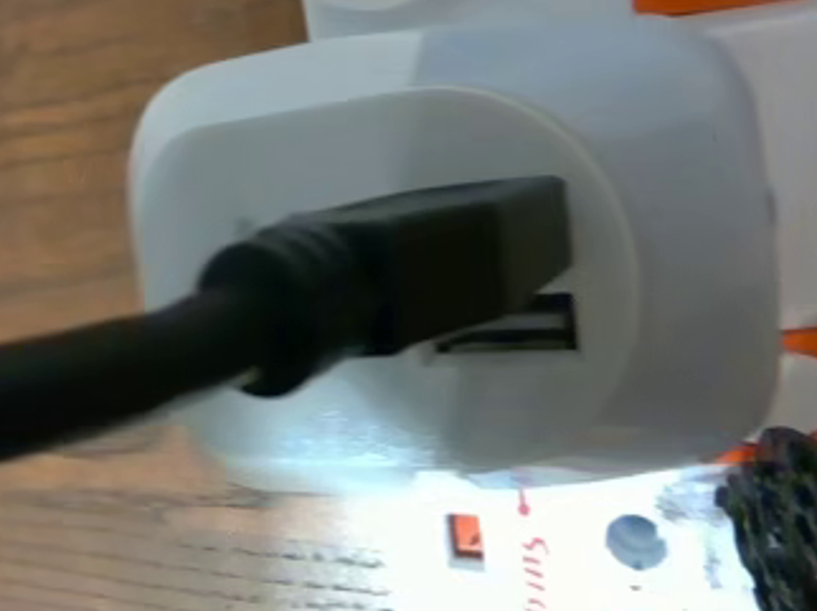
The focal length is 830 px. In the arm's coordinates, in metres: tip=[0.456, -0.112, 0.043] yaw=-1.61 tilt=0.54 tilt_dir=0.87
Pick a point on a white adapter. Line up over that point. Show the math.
White adapter: at (602, 105)
Going straight down, the gripper lands at: (430, 401)
Offset right in the picture: about 0.031 m
Offset up in the picture: about 0.048 m
Picture right, in the arm's axes = (cos(yaw), sin(yaw)) = (cos(-1.61), sin(-1.61)) = (-0.039, -0.999)
Picture up, in the arm's axes = (-sin(yaw), cos(yaw)) = (0.999, -0.039)
Move = offset right * picture right + offset up * picture up = 0.031 * (-0.039, -0.999) + 0.048 * (0.999, -0.039) = (0.047, -0.033) m
Target = tip + move = (0.456, -0.112) + (0.047, -0.033) = (0.503, -0.145) m
Distance to move = sqrt(0.047^2 + (-0.033)^2) = 0.057 m
Lined up before moving (within 0.02 m)? 0.057 >= 0.02, so no
